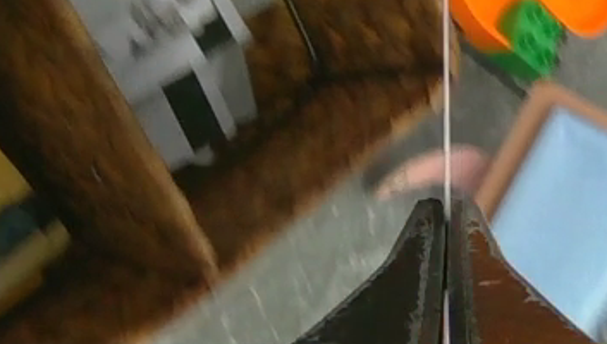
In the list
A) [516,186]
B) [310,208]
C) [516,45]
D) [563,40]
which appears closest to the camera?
[310,208]

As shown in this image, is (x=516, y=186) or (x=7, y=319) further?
(x=516, y=186)

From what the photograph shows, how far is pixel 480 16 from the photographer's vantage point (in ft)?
1.09

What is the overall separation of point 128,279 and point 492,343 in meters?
0.15

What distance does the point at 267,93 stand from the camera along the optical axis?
11.19 inches

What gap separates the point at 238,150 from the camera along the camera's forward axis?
0.27 metres

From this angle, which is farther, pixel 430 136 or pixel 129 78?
pixel 430 136

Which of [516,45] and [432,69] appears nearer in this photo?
[432,69]

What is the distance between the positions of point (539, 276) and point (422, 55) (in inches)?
4.64

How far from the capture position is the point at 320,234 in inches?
12.12

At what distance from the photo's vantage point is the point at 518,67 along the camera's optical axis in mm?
351

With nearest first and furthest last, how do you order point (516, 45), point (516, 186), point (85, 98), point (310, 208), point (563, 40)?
point (85, 98), point (310, 208), point (516, 186), point (516, 45), point (563, 40)

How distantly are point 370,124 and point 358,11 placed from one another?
53 millimetres

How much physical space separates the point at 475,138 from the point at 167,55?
17.7 cm

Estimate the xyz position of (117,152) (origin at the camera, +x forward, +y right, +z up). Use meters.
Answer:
(0.186, -0.042, 0.005)

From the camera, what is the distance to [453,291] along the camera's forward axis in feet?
0.32

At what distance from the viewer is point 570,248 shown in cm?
29.4

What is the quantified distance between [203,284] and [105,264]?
0.168 ft

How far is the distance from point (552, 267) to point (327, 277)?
0.307ft

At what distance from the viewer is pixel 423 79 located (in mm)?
242

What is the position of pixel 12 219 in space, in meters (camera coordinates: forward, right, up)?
(0.223, -0.077, -0.012)

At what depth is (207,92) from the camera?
25.5 centimetres

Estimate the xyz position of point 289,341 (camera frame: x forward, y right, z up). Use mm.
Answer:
(301, -4, -66)
